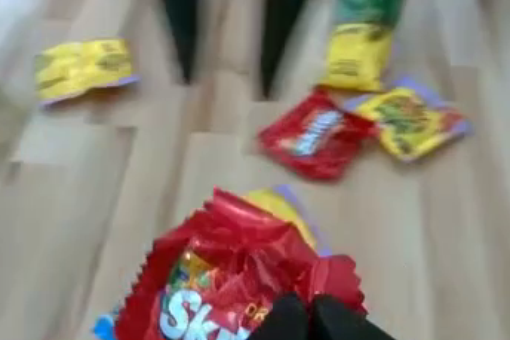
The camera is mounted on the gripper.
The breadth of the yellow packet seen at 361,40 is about 0.05 m.
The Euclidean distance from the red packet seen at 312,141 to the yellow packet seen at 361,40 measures 0.12 m.
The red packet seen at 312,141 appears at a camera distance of 0.37 m.
